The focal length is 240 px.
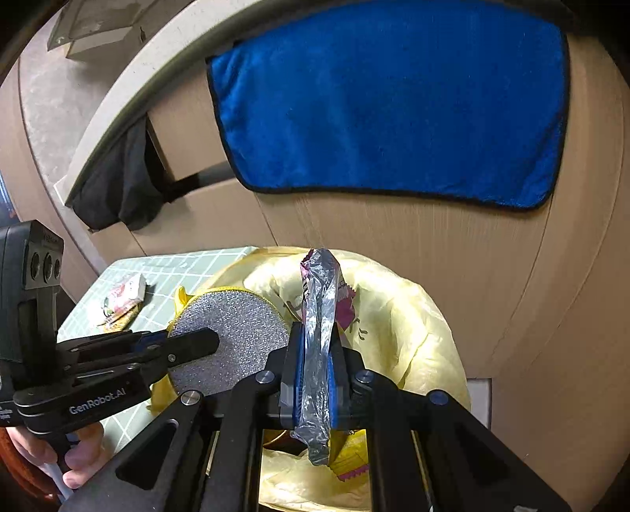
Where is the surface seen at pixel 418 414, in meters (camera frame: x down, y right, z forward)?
(0.048, 0.034, 0.064)

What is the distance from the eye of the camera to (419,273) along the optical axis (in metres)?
0.289

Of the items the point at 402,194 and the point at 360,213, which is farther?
the point at 360,213

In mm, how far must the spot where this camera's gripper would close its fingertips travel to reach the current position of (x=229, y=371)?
65

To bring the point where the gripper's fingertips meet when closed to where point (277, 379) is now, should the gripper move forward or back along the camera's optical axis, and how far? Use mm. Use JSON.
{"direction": "back", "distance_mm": 51}

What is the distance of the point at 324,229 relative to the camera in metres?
0.296

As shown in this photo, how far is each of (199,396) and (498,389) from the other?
597 millimetres

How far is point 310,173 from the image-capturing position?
0.798 feet

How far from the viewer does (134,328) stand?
0.946ft

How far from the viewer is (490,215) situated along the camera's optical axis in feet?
0.667

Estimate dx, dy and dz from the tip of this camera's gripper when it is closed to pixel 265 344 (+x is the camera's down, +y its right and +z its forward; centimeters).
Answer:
(1.4, -3.3, 2.0)

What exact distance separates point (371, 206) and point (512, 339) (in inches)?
13.70

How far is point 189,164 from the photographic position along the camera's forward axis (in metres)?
0.289

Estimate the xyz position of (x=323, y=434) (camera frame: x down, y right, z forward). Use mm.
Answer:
(62, 4, 74)

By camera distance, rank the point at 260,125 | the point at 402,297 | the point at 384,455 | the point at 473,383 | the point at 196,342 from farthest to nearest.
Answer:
the point at 473,383 > the point at 260,125 > the point at 402,297 > the point at 196,342 > the point at 384,455

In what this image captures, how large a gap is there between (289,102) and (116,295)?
15.45 inches

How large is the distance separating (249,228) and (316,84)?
218 mm

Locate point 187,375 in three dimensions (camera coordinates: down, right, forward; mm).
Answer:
(74, -86, 137)

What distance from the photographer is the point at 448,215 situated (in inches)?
8.87

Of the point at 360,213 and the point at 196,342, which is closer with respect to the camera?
the point at 196,342

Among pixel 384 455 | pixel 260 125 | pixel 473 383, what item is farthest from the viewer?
pixel 473 383

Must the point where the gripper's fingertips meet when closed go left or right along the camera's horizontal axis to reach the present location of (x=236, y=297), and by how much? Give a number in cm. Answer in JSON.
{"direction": "left", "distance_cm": 5.5}

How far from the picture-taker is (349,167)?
22.5 cm

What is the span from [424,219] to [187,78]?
329 millimetres

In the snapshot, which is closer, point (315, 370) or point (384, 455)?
point (384, 455)

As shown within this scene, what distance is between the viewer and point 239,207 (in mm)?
316

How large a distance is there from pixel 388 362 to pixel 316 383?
0.138 metres
